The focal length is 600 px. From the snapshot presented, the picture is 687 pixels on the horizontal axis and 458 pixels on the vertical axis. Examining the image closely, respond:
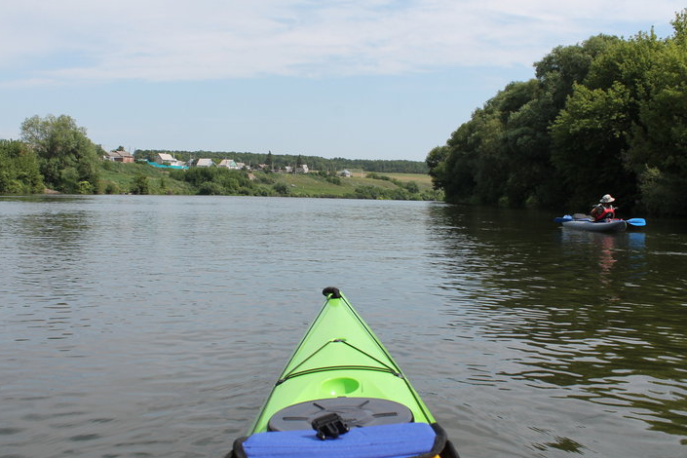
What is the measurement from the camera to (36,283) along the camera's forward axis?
1297 centimetres

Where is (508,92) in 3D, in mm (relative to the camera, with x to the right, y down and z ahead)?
(19525, -16244, 71614)

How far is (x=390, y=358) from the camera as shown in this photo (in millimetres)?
5621

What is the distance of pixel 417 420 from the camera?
4.22 m

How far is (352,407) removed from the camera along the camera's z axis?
425cm

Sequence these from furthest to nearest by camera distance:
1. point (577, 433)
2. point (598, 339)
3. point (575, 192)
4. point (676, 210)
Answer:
point (575, 192)
point (676, 210)
point (598, 339)
point (577, 433)

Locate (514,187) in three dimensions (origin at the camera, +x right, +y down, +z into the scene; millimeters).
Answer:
(18128, -4409, 64385)

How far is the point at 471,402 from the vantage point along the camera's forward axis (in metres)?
6.43

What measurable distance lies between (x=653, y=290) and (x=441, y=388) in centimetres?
863

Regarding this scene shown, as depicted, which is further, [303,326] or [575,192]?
[575,192]

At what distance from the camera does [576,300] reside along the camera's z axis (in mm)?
12207

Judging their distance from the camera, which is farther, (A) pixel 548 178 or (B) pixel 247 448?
(A) pixel 548 178

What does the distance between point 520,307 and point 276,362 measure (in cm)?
571

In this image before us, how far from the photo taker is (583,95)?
4560 cm

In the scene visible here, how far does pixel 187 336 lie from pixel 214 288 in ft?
13.2

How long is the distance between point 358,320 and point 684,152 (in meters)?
39.0

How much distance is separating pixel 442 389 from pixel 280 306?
498 centimetres

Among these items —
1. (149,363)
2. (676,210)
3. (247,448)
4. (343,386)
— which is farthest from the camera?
(676,210)

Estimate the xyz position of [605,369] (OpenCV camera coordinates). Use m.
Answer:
(3.28, 1.76, 7.65)

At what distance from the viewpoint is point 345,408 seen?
13.9 ft

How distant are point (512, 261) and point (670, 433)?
12.8 metres

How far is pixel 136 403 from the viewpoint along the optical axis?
20.4 ft

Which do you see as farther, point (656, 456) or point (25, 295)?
point (25, 295)
